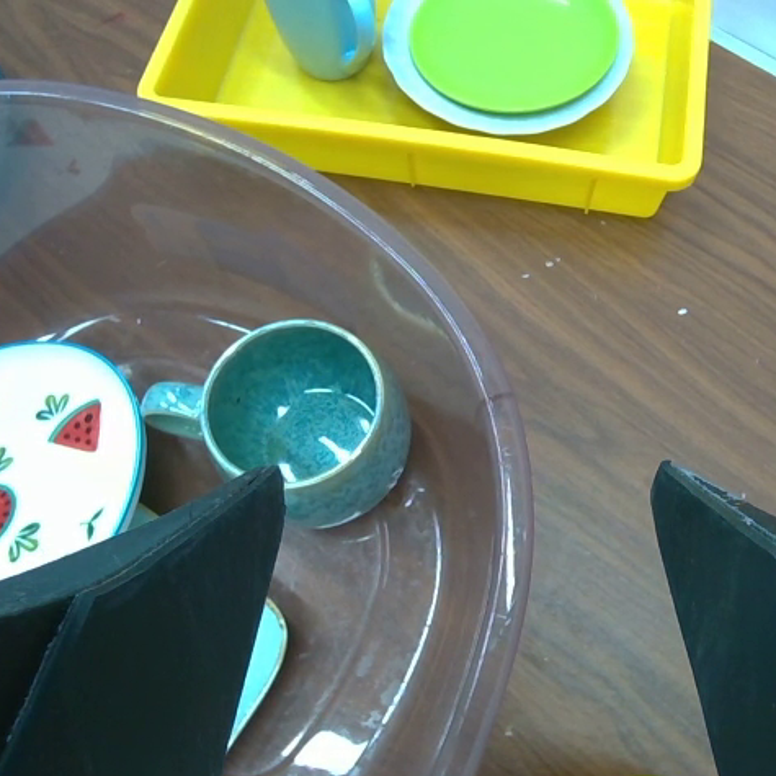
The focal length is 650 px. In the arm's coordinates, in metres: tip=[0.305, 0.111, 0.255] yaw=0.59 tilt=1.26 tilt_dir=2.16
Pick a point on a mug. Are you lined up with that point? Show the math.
Mug: at (298, 399)
Going straight down, the gripper lands at: (471, 589)
Offset right in the image ≈ -0.107 m
Offset up in the image ≈ 0.110 m
Image right, in the arm's axes = (cos(yaw), sin(yaw)) = (cos(0.59), sin(0.59)) = (0.831, 0.556)
Image up, in the arm's axes = (-sin(yaw), cos(yaw)) = (-0.556, 0.831)
Move = offset right × image right + offset up × image up = -0.107 × (0.831, 0.556) + 0.110 × (-0.556, 0.831) = (-0.150, 0.032) m
New position = tip + move = (0.305, 0.111) + (-0.150, 0.032) = (0.155, 0.143) m
Length of the move = √((-0.150)² + 0.032²) = 0.153 m
Lined up (within 0.02 m)? 0.153 ≥ 0.02, so no
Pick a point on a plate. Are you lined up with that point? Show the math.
Plate: at (497, 56)
Going straight down, the gripper lands at: (471, 589)
Offset right in the image ≈ 0.018 m
Offset up in the image ≈ 0.365 m
Image right, in the arm's axes = (cos(yaw), sin(yaw)) = (cos(0.59), sin(0.59)) = (0.831, 0.556)
Image up, in the arm's axes = (-sin(yaw), cos(yaw)) = (-0.556, 0.831)
Move = offset right × image right + offset up × image up = 0.018 × (0.831, 0.556) + 0.365 × (-0.556, 0.831) = (-0.188, 0.313) m
New position = tip + move = (0.305, 0.111) + (-0.188, 0.313) = (0.117, 0.424) m
Length of the move = √((-0.188)² + 0.313²) = 0.365 m
Lined up (within 0.02 m)? 0.365 ≥ 0.02, so no
